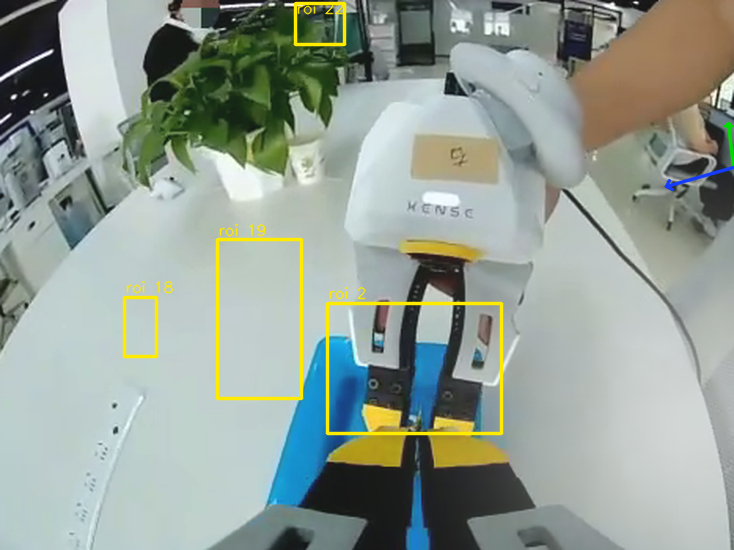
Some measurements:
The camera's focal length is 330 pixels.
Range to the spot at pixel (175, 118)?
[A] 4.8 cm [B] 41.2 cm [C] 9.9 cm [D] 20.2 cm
B

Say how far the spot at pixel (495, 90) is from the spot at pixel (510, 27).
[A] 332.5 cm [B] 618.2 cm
B

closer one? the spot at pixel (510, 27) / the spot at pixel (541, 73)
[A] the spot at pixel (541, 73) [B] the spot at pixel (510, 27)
A

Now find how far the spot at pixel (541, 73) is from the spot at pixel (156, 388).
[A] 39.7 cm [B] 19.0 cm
A

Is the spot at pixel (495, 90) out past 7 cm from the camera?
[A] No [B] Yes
B

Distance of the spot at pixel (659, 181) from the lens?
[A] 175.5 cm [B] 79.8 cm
A

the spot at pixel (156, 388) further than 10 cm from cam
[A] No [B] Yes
B

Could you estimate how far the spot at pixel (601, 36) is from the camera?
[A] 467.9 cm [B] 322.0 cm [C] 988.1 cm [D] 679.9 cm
B

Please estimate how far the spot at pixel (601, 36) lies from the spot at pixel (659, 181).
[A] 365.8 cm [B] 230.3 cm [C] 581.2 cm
A

